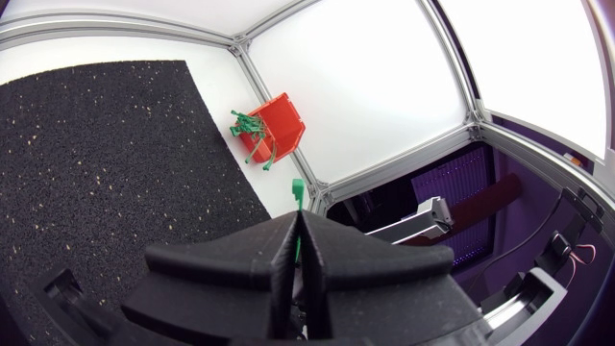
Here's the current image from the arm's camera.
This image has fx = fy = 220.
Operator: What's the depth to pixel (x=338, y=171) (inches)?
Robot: 34.7 in
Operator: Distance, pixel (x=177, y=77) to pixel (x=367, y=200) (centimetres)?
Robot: 196.0 cm
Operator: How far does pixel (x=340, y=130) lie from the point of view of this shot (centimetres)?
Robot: 82.3 cm
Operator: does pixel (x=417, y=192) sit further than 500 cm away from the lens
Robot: No
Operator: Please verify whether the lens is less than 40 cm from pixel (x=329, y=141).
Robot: No
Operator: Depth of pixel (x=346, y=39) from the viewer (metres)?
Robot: 0.702 m
